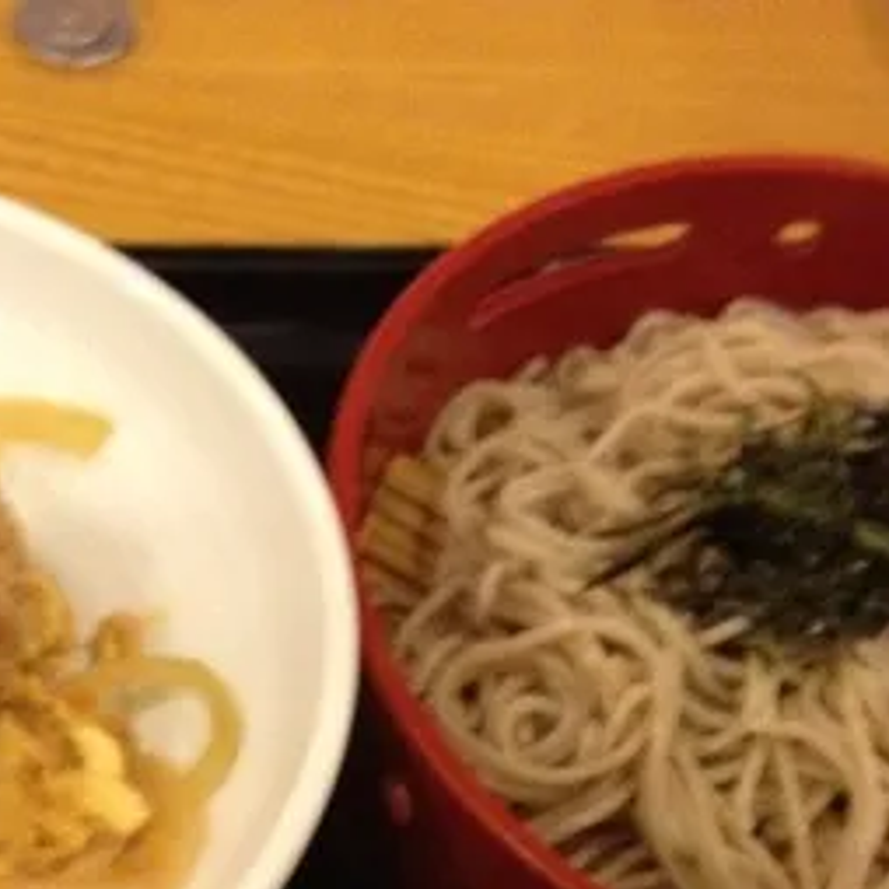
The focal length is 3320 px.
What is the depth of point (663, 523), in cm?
52.7
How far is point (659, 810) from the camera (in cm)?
50.2
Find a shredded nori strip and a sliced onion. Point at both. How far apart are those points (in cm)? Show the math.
Shredded nori strip: at (827, 523), depth ≈ 51.9 cm
Sliced onion: at (152, 687), depth ≈ 50.0 cm
Offset across the image ≈ 10.8 cm
Depth offset = 51.9 − 50.0 = 1.9 cm
Straight-line distance = √(offset across the image² + depth offset²) = √(10.8² + 1.9²) = 11.0 cm
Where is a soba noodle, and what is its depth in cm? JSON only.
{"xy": [876, 750], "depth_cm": 50.7}
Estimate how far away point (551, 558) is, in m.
0.525
